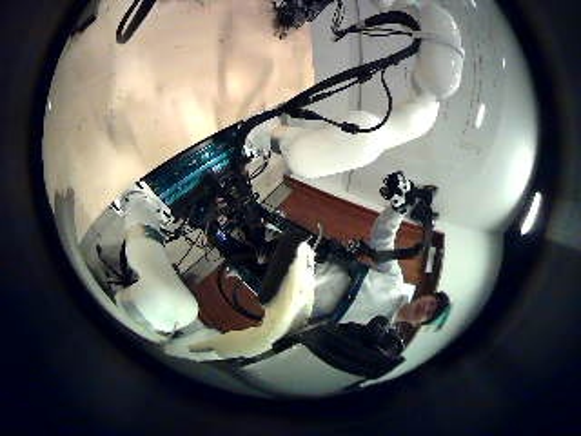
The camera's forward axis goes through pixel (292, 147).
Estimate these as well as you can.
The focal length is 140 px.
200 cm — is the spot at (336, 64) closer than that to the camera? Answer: yep
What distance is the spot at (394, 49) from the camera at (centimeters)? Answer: 62.0 cm
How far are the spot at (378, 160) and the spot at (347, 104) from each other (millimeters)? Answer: 564 mm
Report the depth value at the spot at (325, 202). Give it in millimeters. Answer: 1542 mm
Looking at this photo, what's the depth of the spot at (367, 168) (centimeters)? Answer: 119.8 cm
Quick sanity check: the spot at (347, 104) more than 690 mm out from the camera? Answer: yep
